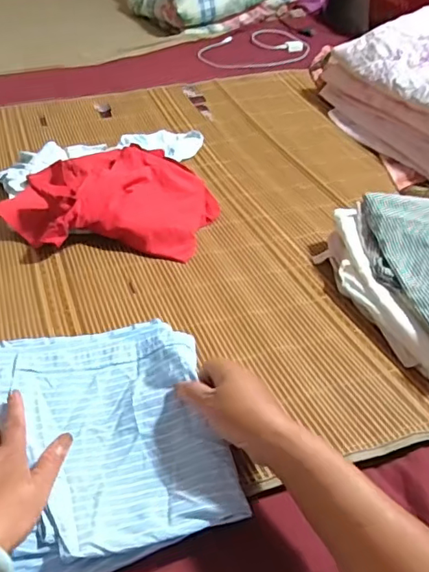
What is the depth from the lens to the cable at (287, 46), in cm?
150.3
